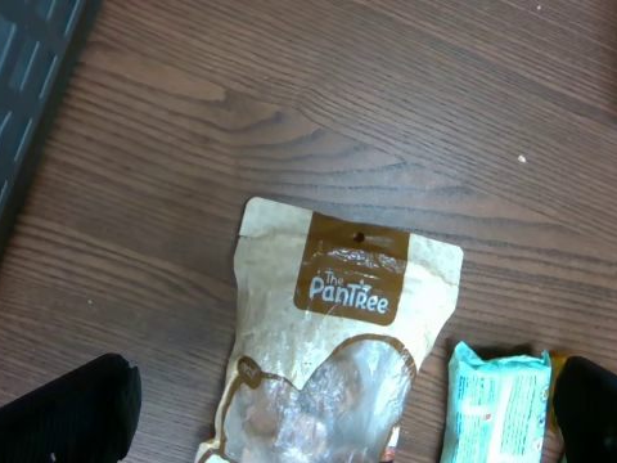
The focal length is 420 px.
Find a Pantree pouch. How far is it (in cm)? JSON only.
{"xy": [348, 284], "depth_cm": 27.0}
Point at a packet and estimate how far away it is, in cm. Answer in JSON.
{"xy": [500, 387], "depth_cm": 28.9}
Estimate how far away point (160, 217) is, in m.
0.281
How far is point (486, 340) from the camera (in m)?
0.317
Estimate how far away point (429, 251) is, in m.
0.293
